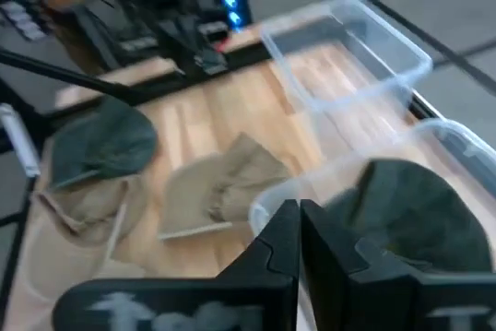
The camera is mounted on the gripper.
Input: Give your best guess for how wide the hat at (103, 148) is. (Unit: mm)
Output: Looks like 207mm.
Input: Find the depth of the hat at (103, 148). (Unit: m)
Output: Roughly 0.58m from the viewpoint.
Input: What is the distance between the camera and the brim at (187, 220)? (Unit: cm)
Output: About 49cm.
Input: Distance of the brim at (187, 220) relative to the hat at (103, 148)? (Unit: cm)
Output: roughly 24cm
